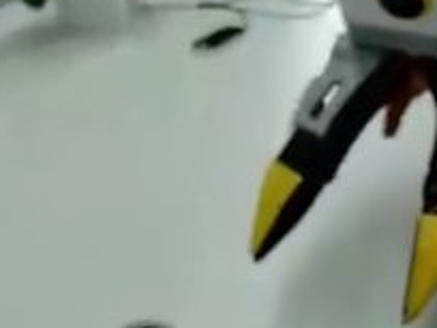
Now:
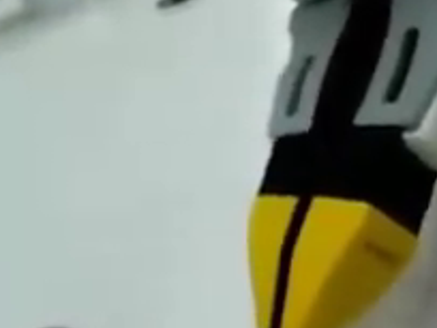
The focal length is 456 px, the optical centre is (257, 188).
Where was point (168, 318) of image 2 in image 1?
[230, 314]
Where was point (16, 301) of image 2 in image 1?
[100, 292]
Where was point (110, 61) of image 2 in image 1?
[154, 94]
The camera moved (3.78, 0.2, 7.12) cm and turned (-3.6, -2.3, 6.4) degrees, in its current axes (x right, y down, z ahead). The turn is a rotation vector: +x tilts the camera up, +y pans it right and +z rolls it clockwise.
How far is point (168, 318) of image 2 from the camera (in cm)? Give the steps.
Same point in image 1: (230, 314)
Lens distortion: too large to triangulate
Depth by eye ≈ 17.5 cm
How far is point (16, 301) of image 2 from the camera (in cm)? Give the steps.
Same point in image 1: (100, 292)
Lens distortion: too large to triangulate
Depth by eye ≈ 18.7 cm
